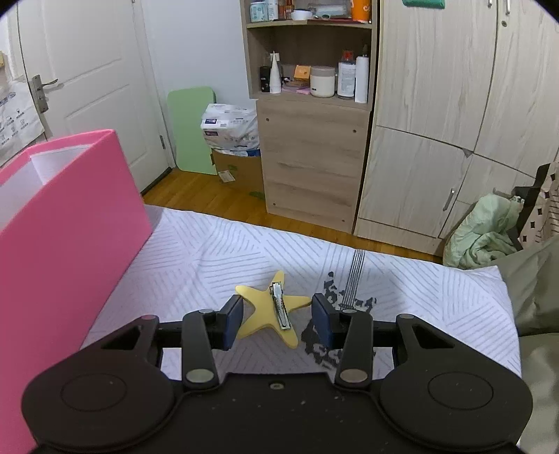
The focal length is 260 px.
is the camera less than 290 mm away from the spot at pixel x=485, y=124
(Y/N)
=> N.
is the camera less than 100 mm away from the spot at pixel x=397, y=352
(Y/N)
=> Y.
is the camera less than 500 mm away from the spot at pixel x=113, y=121
(Y/N)
=> N.
is the camera less than 300 mm away from the spot at pixel x=446, y=123
(Y/N)
=> N.
is the camera less than 500 mm away from the spot at pixel x=397, y=115
(Y/N)
=> N.
